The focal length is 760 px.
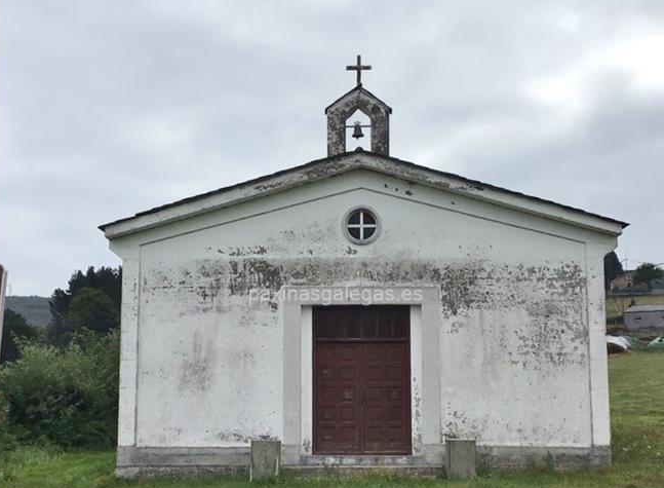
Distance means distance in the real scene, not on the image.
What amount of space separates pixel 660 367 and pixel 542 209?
2406cm

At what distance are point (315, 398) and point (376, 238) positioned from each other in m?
2.80

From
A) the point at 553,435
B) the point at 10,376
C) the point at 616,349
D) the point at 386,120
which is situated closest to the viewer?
the point at 553,435

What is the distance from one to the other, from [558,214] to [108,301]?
54467 mm

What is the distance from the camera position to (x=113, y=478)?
1179 centimetres

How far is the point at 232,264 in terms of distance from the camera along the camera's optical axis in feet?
40.9

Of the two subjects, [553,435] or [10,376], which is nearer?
[553,435]

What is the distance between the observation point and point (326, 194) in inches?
499

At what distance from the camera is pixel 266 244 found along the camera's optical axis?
12526 mm

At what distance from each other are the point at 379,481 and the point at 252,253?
417 cm

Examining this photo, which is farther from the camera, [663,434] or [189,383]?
[663,434]

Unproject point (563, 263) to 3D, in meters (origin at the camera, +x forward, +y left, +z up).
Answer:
(12.39, -3.79, -0.32)

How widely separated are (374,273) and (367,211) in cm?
106

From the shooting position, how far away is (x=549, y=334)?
12139 mm

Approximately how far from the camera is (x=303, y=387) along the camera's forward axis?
12186 millimetres

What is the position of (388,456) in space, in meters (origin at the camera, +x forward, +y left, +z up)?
(11.98, -0.91, -3.41)

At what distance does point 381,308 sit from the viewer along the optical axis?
1256cm

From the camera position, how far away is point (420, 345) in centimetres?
1229

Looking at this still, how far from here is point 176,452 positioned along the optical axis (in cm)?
1185

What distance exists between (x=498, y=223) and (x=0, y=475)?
9.32m

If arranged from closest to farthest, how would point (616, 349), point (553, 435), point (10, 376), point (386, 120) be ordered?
point (553, 435) < point (386, 120) < point (10, 376) < point (616, 349)

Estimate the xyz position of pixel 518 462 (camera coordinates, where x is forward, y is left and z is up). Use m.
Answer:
(11.76, -2.95, -3.45)

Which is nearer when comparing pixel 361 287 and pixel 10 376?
pixel 361 287
